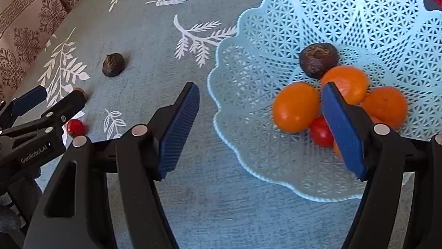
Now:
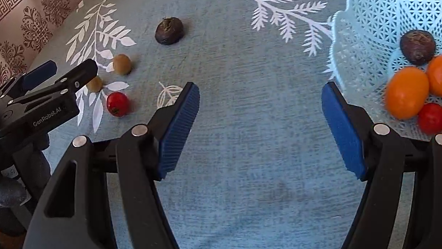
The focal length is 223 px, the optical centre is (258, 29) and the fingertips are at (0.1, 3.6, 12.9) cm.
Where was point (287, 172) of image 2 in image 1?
[192, 179]
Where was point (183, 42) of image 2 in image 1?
[123, 74]
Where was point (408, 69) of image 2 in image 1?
[296, 84]
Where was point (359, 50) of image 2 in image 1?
[252, 70]
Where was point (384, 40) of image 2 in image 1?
[285, 57]
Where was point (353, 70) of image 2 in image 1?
[243, 90]
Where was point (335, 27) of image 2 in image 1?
[219, 53]
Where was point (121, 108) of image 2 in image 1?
[78, 132]
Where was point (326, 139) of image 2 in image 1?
[223, 151]
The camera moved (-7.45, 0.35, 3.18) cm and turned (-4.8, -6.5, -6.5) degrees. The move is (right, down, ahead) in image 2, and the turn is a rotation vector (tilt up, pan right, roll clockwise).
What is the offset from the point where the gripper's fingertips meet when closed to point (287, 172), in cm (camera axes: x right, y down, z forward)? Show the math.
In image 1: (192, 179)
Lens distortion: too large to triangulate
Depth by eye ≈ 14.1 cm
Right of the camera ≈ 2.2 cm
Down from the camera ≈ 10.7 cm
From the fingertips = (right, down, depth) - fingertips = (2.2, 10.7, 14.1) - (0.1, 3.6, 12.9) = (2.1, 7.1, 1.2) cm
Would closing now pinch that exact spot? no
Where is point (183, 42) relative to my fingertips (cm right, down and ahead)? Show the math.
In image 1: (123, 74)
Lens distortion: too large to triangulate
Depth by eye ≈ 27.5 cm
Right of the camera ≈ -9.6 cm
Down from the camera ≈ 1.6 cm
From the fingertips = (right, down, depth) - fingertips = (-9.6, 1.6, 27.5) - (0.1, 3.6, 12.9) = (-9.7, -2.0, 14.6) cm
Would closing now pinch that exact spot? no
